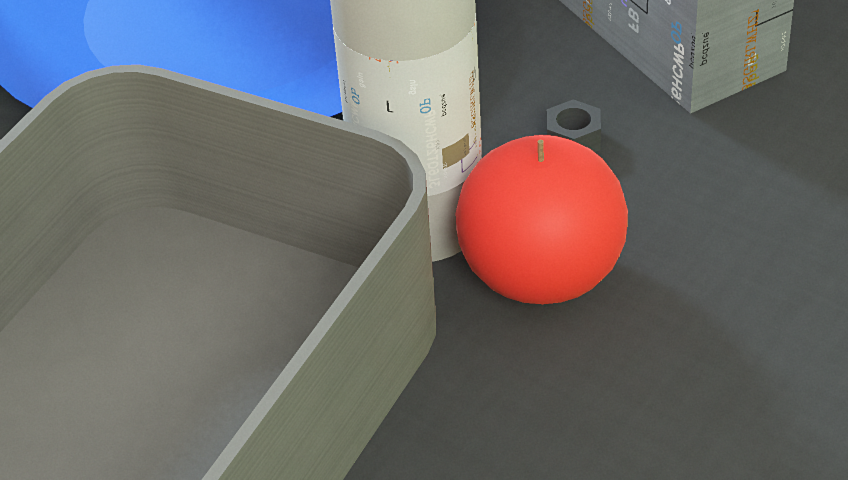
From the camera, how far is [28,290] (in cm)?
77.8

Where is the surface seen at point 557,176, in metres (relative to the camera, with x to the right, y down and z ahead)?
(0.055, -0.026, 0.726)

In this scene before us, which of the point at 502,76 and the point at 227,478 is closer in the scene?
the point at 227,478

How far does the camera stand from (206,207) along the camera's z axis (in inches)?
31.84

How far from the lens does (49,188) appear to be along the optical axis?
770 millimetres

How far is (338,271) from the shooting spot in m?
0.784

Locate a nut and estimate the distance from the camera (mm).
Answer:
(576,123), 848 mm

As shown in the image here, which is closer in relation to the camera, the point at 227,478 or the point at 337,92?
the point at 227,478

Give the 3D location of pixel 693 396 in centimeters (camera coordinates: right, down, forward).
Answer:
(11.1, 6.5, 72.3)

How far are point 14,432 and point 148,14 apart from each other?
0.289 metres

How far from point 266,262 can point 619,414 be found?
17.9cm

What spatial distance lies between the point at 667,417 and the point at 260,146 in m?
0.210

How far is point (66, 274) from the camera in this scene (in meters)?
0.792

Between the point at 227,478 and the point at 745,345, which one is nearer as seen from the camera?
the point at 227,478

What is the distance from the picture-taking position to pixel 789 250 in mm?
782

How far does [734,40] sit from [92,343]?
0.334 metres

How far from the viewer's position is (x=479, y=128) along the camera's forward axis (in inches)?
30.17

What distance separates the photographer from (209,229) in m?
0.809
